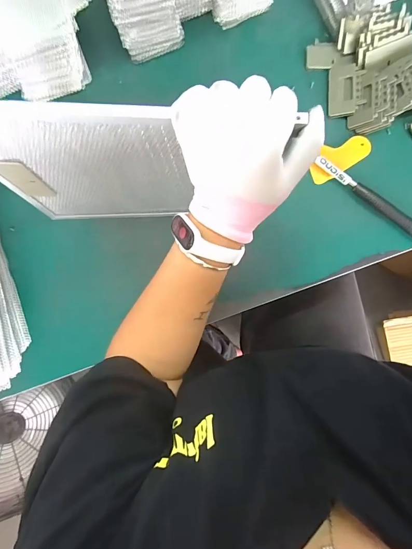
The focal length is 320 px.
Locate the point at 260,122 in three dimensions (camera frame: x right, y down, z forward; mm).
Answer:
(41, -116, 242)

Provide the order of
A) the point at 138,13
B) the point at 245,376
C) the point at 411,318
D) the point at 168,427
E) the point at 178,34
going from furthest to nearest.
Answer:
the point at 411,318
the point at 178,34
the point at 138,13
the point at 245,376
the point at 168,427

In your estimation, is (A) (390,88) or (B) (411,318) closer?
(A) (390,88)

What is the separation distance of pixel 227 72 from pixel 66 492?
603 millimetres

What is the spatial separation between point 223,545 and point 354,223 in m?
0.455

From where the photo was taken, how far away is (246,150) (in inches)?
9.87

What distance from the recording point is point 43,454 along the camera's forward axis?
286 millimetres

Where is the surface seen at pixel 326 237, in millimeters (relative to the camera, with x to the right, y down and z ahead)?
(198, -60, 521)

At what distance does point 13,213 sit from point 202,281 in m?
0.382

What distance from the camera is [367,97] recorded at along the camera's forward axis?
0.501 m

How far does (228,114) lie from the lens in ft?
0.796

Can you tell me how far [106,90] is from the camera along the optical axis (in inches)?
21.54

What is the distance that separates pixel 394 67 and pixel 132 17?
41.5 centimetres

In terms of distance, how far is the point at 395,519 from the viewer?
0.596ft

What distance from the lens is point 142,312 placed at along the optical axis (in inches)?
13.43

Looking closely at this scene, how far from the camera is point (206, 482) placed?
21.8cm

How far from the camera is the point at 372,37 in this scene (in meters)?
0.495

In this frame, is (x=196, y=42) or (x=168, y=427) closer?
(x=168, y=427)

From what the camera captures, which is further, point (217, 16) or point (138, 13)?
point (217, 16)

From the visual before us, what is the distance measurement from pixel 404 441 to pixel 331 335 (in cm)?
47.7

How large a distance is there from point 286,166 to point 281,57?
39.4 centimetres

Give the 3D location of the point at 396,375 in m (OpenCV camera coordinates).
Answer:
(0.166, 0.088, 0.277)

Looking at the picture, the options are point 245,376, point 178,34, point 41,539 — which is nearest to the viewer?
point 41,539
